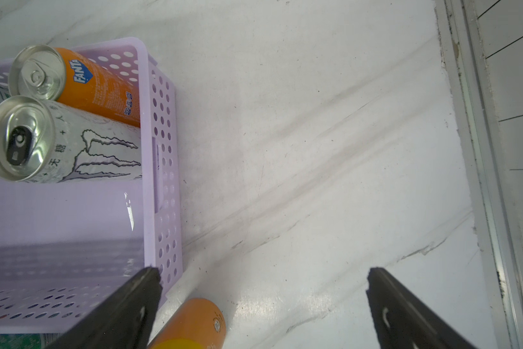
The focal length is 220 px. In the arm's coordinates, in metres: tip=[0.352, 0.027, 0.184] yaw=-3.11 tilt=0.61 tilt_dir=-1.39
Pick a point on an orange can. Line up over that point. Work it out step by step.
Orange can: pixel (196, 329)
Spot straight below the gripper: (279, 221)
Gap right in the picture ≈ -0.077 m
Gap up in the picture ≈ -0.089 m
Picture right, in the arm's axes = (cos(yaw), sin(yaw)) = (cos(-3.11), sin(-3.11)) = (-1.000, -0.032)
Picture up, in the arm's axes = (-sin(yaw), cos(yaw)) = (0.032, -1.000)
Move = gap right × picture right + gap up × picture up = -0.077 × (-1.000, -0.032) + (-0.089) × (0.032, -1.000) = (0.074, 0.091) m
New position = tip + move = (0.352, 0.027) + (0.074, 0.091) = (0.426, 0.118) m
Length of the move = √(0.074² + 0.091²) = 0.117 m
Lined up to begin with (within 0.02 m)? 0.117 ≥ 0.02, so no
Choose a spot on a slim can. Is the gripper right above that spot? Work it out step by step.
Slim can: pixel (48, 142)
Spot straight below the gripper: (279, 221)
Gap right in the picture ≈ -0.148 m
Gap up in the picture ≈ 0.064 m
Picture right, in the arm's axes = (cos(yaw), sin(yaw)) = (cos(-3.11), sin(-3.11)) = (-1.000, -0.032)
Picture up, in the arm's axes = (-sin(yaw), cos(yaw)) = (0.032, -1.000)
Move = gap right × picture right + gap up × picture up = -0.148 × (-1.000, -0.032) + 0.064 × (0.032, -1.000) = (0.150, -0.059) m
New position = tip + move = (0.352, 0.027) + (0.150, -0.059) = (0.502, -0.032) m
Length of the move = √(0.150² + (-0.059)²) = 0.161 m
Lined up (within 0.02 m)? 0.161 ≥ 0.02, so no
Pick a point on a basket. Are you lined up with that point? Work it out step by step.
Basket: pixel (54, 243)
Spot straight below the gripper: (279, 221)
Gap right in the picture ≈ -0.305 m
Gap up in the picture ≈ -0.036 m
Picture right, in the arm's axes = (cos(yaw), sin(yaw)) = (cos(-3.11), sin(-3.11)) = (-1.000, -0.032)
Picture up, in the arm's axes = (-sin(yaw), cos(yaw)) = (0.032, -1.000)
Move = gap right × picture right + gap up × picture up = -0.305 × (-1.000, -0.032) + (-0.036) × (0.032, -1.000) = (0.304, 0.046) m
New position = tip + move = (0.352, 0.027) + (0.304, 0.046) = (0.656, 0.073) m
Length of the move = √(0.304² + 0.046²) = 0.307 m
Lined up (within 0.02 m)? 0.307 ≥ 0.02, so no
